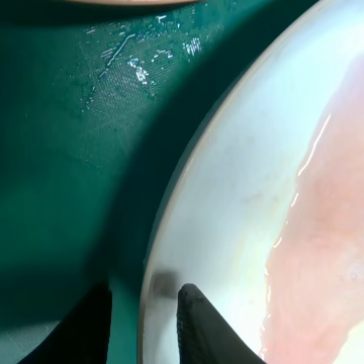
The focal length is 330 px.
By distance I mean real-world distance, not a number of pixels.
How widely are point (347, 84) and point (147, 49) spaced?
0.063m

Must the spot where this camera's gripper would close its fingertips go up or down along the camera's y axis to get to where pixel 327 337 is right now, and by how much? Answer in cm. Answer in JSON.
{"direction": "down", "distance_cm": 2.7}

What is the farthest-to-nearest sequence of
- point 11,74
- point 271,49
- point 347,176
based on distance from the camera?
point 347,176 > point 271,49 > point 11,74

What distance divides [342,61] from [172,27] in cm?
5.3

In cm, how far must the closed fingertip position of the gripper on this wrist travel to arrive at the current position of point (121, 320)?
1.0

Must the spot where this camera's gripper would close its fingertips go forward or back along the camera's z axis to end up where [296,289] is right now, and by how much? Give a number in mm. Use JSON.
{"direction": "forward", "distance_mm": 25}

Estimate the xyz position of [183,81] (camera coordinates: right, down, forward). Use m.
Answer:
(0.000, -0.026, 0.087)

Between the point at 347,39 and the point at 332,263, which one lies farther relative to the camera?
the point at 332,263

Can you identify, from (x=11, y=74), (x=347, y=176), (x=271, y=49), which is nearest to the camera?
(x=11, y=74)

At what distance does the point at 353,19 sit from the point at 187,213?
0.240 ft

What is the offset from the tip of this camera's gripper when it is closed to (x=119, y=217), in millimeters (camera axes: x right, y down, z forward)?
(-5, -24, -5)

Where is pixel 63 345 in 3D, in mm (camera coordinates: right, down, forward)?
(-22, 30, 58)

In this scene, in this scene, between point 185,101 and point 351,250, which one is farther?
point 351,250

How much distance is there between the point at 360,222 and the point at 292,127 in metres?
0.049

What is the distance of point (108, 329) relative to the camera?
0.091 m

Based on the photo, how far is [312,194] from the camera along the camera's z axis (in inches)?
4.35

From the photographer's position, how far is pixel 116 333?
0.323ft

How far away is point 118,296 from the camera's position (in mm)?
95

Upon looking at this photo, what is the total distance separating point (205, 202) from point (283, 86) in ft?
0.128

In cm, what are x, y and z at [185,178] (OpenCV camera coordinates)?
(0.1, -0.1, 9.0)

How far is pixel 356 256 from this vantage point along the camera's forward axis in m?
0.128

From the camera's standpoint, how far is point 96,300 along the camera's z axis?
3.07 inches

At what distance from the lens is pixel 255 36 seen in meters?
0.091

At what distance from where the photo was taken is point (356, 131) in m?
0.111

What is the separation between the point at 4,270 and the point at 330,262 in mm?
107

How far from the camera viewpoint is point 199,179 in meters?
0.091

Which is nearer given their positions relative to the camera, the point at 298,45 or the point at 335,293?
the point at 298,45
